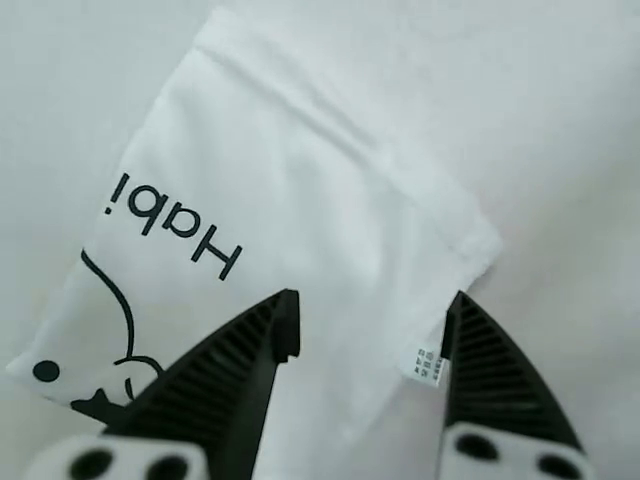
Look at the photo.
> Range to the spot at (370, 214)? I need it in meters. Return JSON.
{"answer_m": 0.197}
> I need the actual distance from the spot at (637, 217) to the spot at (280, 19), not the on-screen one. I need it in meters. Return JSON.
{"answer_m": 0.167}
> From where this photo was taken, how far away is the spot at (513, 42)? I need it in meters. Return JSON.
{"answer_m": 0.173}
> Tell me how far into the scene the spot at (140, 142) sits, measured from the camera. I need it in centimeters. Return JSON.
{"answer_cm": 19.4}
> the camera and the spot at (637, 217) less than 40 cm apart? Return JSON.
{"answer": true}
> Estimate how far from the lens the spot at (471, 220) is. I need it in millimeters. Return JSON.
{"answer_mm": 195}
